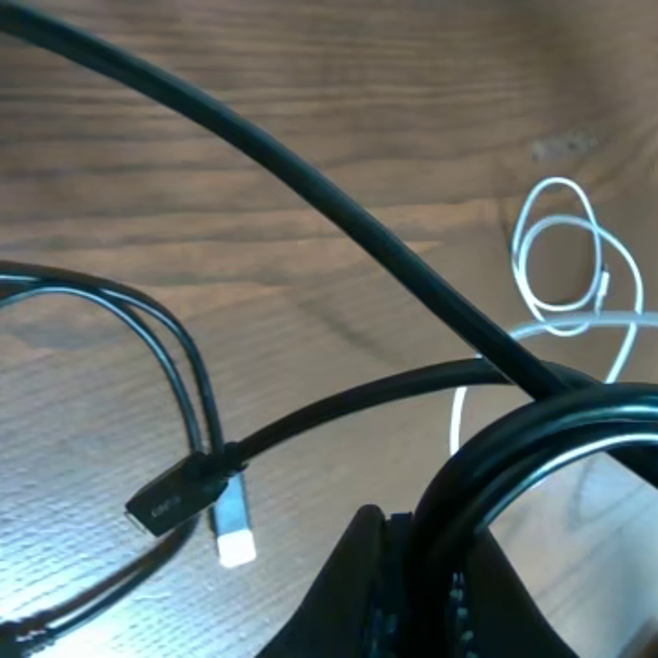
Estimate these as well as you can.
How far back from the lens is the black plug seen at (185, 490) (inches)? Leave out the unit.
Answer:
9.5
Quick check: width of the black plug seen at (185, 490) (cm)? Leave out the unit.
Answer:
2.2
